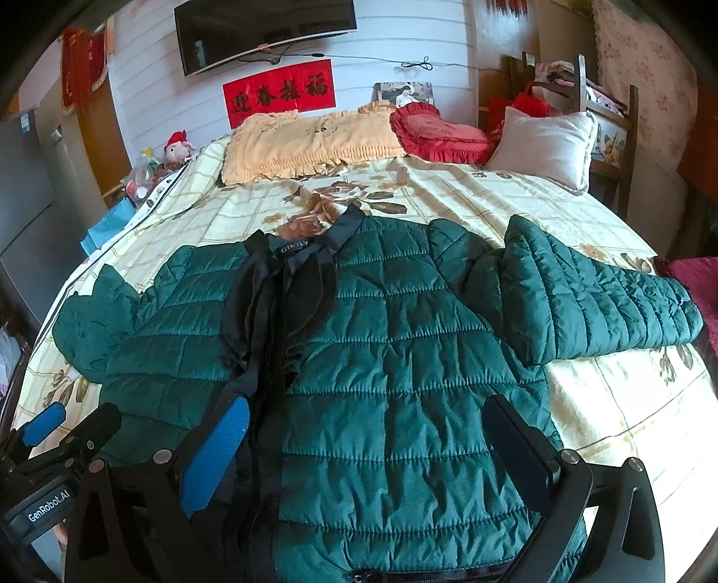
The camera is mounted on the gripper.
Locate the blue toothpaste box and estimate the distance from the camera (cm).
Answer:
Blue toothpaste box not visible
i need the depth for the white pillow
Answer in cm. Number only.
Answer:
58.2
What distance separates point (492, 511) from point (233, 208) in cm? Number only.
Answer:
67.4
